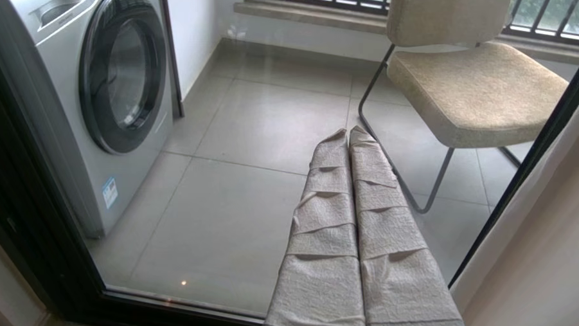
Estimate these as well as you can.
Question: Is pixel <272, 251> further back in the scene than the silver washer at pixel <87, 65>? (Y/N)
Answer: Y

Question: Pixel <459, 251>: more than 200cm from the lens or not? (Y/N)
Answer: N

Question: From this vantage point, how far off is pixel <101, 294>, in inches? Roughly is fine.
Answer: around 44in

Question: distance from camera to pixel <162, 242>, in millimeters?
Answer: around 1355mm

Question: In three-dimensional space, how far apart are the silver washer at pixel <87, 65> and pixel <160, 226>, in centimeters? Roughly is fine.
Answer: around 58cm

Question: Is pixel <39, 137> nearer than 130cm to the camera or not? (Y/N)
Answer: Y

